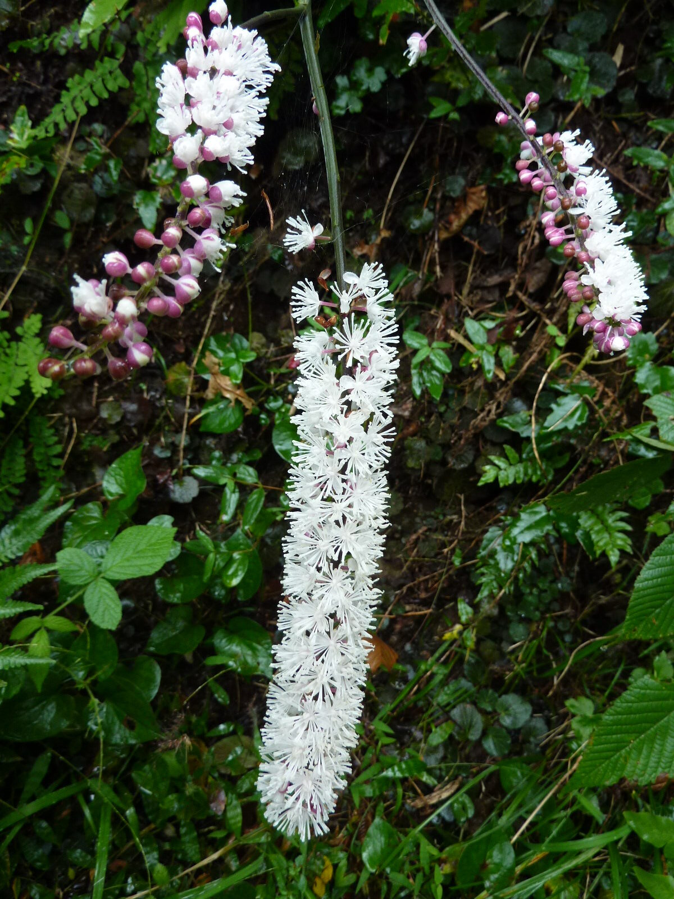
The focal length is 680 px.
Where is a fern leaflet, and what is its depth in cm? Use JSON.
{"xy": [83, 94], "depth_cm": 23.5}
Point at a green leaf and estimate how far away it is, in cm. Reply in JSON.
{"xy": [137, 552], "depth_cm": 20.7}
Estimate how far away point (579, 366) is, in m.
0.270
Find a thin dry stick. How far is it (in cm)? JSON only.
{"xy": [191, 380], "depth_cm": 26.4}
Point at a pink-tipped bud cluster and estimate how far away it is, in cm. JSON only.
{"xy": [585, 232], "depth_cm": 18.9}
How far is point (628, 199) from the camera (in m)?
0.276
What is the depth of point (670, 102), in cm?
27.4
